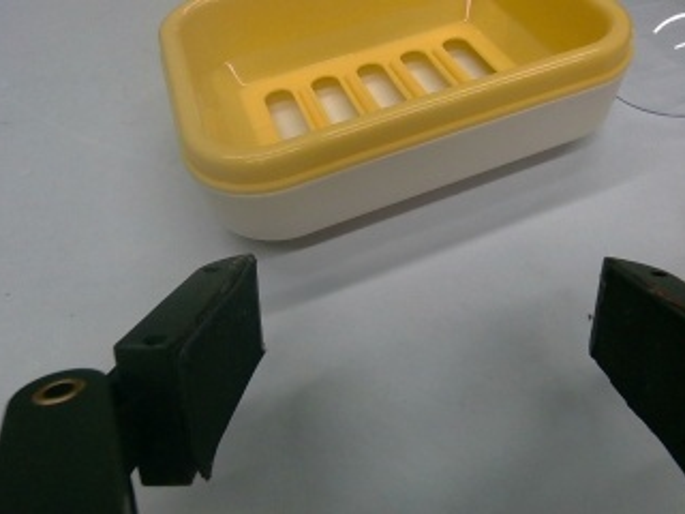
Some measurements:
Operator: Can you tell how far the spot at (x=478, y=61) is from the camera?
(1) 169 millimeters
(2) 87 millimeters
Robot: (1)
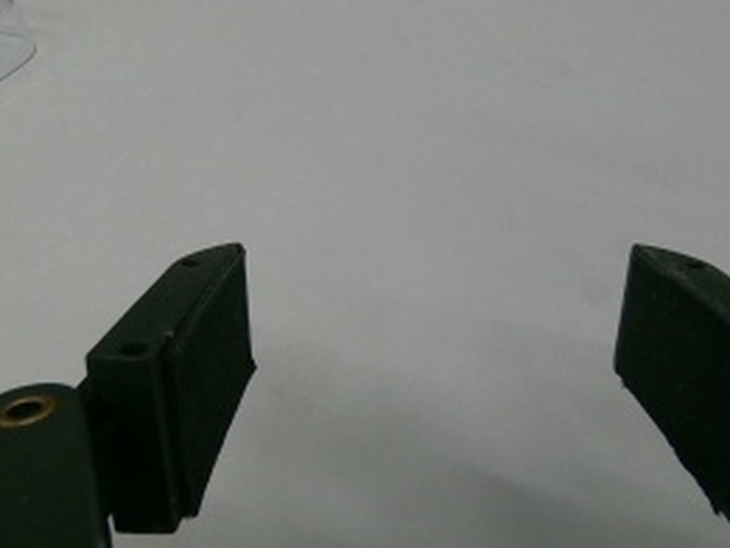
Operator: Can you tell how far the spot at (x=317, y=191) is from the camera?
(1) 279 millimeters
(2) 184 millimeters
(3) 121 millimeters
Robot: (2)
